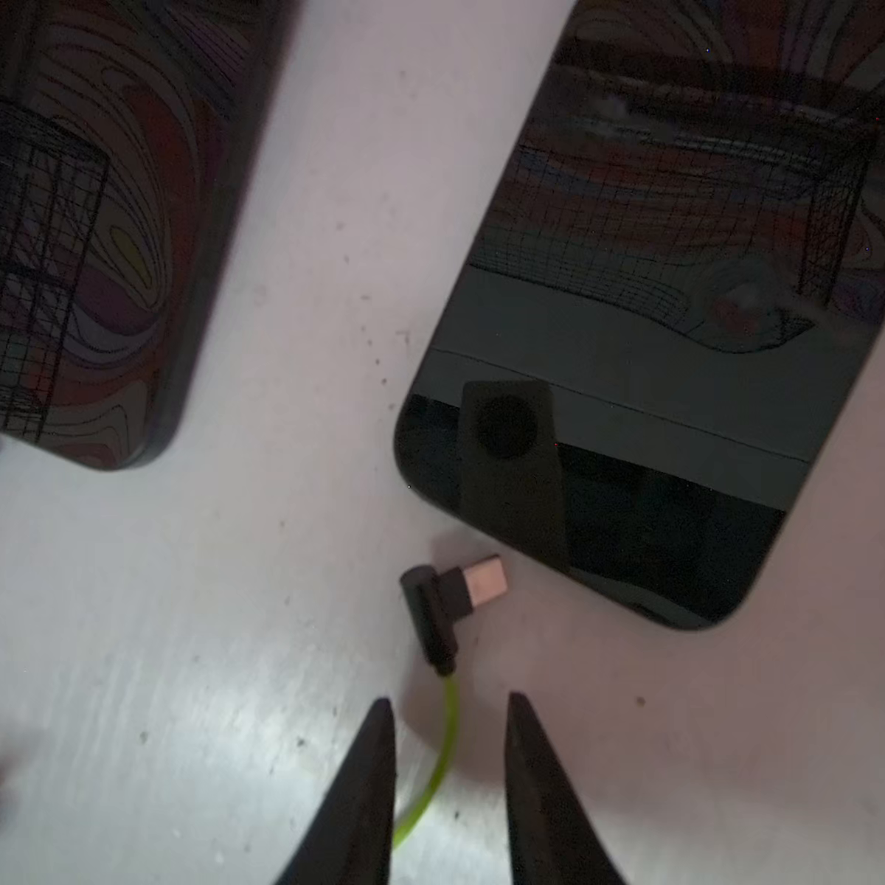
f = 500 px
The left/right displacement of the phone located at 721,195 relative to the tool tip is 0.049 m to the right.
From the current fingertip position, the small plug located at 441,597 is reached by moving 0.003 m to the left, 0.018 m up and 0.013 m forward.
Measured in the wrist cam image, the phone located at 721,195's vertical distance from the end effector's aim line is 0.085 m up.
